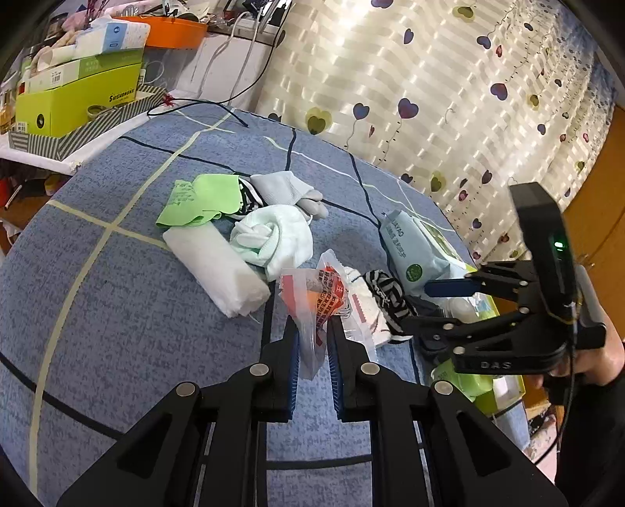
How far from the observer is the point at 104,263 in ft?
0.466

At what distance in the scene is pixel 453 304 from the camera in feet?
0.749

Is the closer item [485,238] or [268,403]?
[268,403]

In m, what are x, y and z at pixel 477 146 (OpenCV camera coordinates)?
(0.550, -0.383, 0.585)

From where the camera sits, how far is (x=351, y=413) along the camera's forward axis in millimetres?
66

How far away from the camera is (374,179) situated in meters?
0.539

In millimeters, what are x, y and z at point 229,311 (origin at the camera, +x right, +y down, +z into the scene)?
(-60, 36, 166)

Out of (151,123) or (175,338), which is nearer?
(175,338)

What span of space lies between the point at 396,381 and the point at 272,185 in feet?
0.772

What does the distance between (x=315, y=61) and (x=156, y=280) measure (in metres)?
0.597

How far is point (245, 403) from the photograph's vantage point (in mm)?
62

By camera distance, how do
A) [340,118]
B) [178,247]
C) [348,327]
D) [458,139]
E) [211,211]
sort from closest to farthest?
[348,327]
[178,247]
[211,211]
[340,118]
[458,139]

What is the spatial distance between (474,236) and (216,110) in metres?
1.114

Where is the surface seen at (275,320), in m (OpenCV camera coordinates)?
(-0.029, 0.048, 0.191)

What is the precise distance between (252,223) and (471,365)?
201mm

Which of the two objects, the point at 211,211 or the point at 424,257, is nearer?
the point at 211,211

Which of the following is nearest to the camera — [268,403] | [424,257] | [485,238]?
[268,403]

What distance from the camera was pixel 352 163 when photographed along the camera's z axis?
1.783ft

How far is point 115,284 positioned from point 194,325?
7.3 cm

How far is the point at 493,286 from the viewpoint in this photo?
17.3 centimetres

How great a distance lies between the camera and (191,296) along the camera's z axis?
0.170m

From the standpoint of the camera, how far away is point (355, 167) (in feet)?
1.766

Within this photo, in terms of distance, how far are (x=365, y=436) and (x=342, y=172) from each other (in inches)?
18.25
